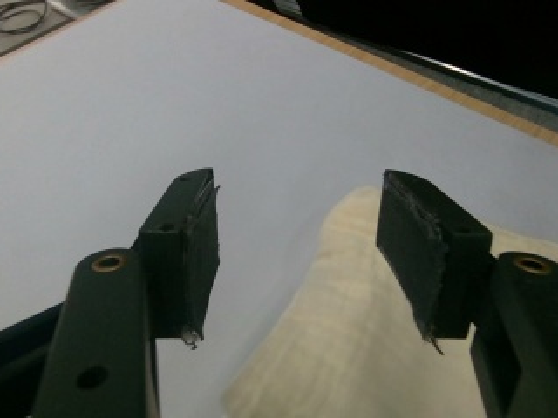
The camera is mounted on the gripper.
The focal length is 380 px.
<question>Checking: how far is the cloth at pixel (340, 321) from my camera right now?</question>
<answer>16.1 cm</answer>
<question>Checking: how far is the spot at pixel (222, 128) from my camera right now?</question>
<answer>22.5 cm</answer>
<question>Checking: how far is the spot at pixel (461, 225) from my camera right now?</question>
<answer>7.8 cm</answer>
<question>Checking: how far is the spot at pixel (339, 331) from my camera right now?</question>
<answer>15.8 cm</answer>
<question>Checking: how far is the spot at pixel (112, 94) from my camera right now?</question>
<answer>24.2 cm</answer>
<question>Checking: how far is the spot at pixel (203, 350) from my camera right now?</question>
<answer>15.3 cm</answer>
